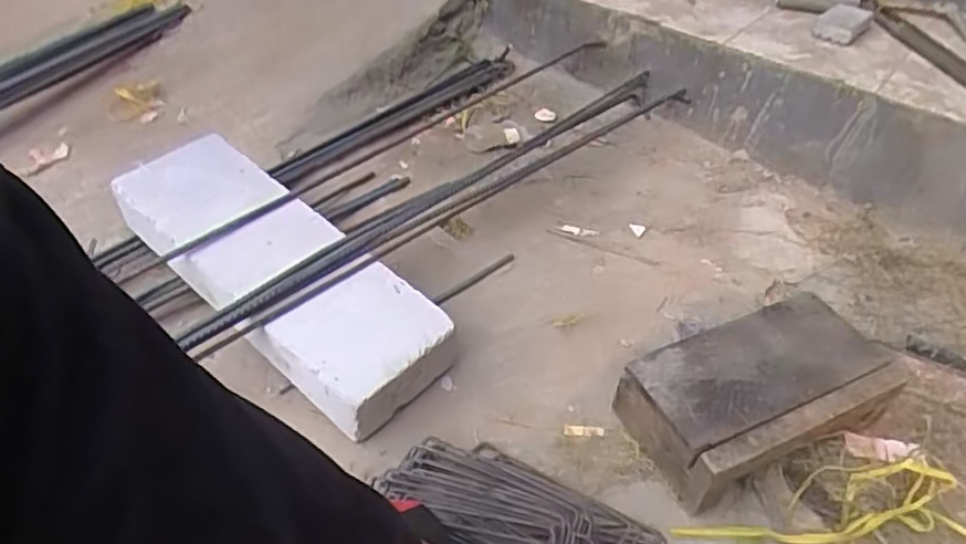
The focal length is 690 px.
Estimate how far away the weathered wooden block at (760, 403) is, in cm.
98.0
